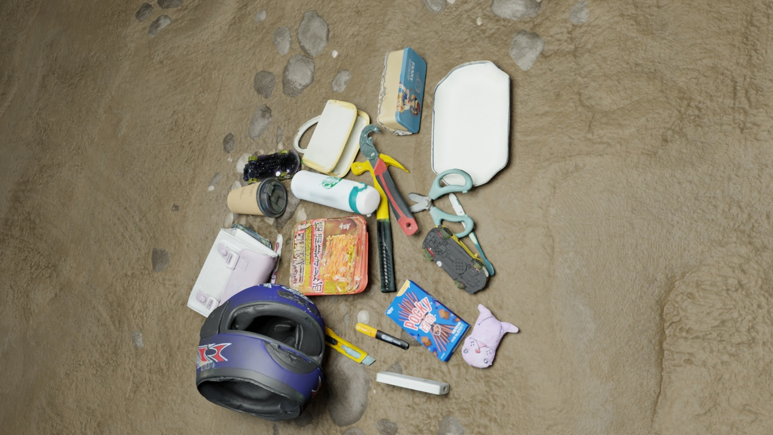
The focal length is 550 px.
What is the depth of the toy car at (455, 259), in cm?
107.0
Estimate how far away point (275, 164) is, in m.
1.306
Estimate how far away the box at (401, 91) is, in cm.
118.1
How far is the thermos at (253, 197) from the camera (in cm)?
130.3
